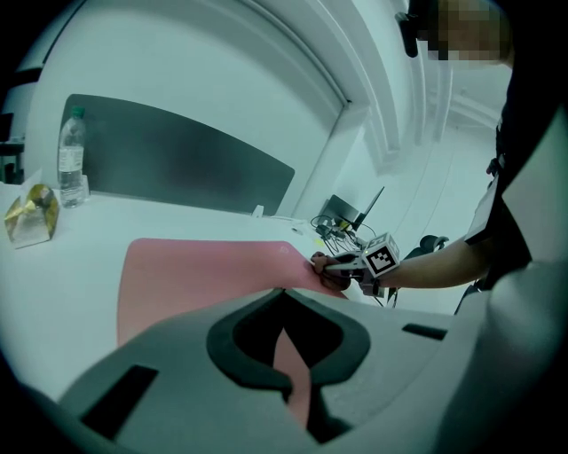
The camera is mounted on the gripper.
Camera-to-pixel 281,180 range?
=> 0.547 m
please estimate depth for pixel 386,173
=> 1.449 m
Between pixel 276,252 and pixel 280,165, which is nearer the lens?
=> Pixel 276,252
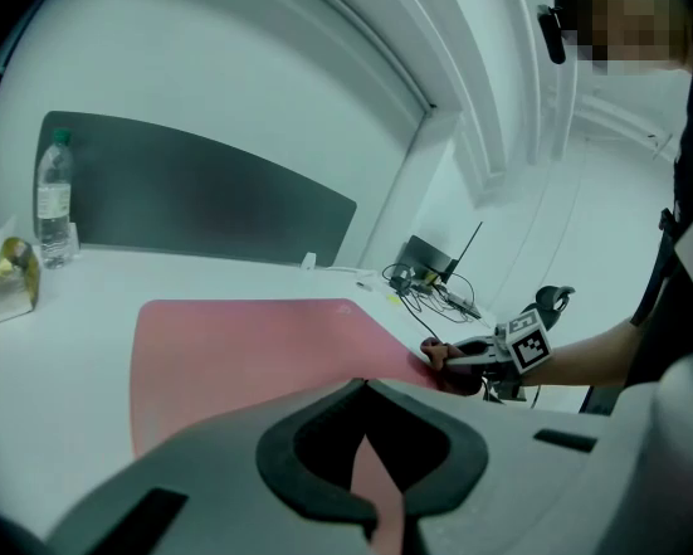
Camera-to-pixel 486,156 range?
=> 1.230 m
please estimate depth for pixel 272,239
=> 0.486 m
Between pixel 481,218 and pixel 306,370, which is nearer the lens?
=> Pixel 306,370
